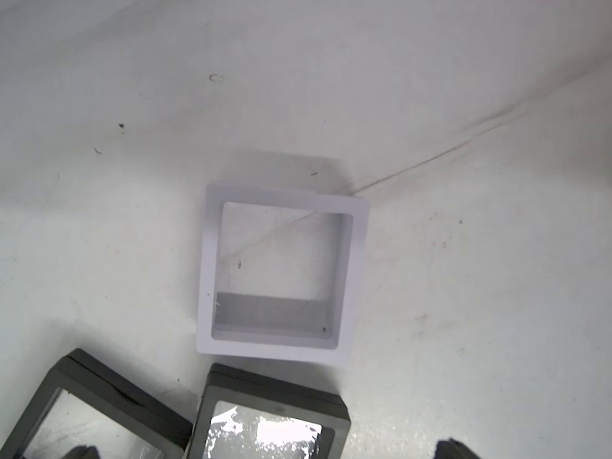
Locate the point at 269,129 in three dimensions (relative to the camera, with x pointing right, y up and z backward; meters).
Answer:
(-0.017, 0.040, -0.158)

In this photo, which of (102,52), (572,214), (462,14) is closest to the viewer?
(102,52)

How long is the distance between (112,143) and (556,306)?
221 mm

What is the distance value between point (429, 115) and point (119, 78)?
134mm

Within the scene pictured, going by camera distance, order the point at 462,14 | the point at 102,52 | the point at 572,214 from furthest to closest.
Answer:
1. the point at 572,214
2. the point at 462,14
3. the point at 102,52

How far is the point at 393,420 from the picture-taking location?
0.185m

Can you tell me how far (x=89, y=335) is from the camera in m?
0.152

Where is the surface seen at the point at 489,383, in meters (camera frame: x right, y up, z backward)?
(0.091, -0.074, -0.192)

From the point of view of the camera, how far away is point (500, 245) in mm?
184

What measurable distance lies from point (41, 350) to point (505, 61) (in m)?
0.242

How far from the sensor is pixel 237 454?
17.2 centimetres

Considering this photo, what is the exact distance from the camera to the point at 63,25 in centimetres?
13.8

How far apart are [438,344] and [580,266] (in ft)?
0.251

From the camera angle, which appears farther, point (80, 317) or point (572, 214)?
point (572, 214)

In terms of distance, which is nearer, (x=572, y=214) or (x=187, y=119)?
(x=187, y=119)

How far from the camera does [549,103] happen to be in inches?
7.09

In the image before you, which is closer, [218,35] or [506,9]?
[218,35]

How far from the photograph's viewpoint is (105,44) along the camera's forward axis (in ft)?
0.466

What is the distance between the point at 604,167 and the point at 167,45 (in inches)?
8.00

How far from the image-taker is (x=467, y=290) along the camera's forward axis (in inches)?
7.22

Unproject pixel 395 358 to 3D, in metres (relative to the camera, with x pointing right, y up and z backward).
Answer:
(0.043, -0.061, -0.181)

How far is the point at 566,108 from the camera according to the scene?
182 millimetres

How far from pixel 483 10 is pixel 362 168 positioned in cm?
7.8
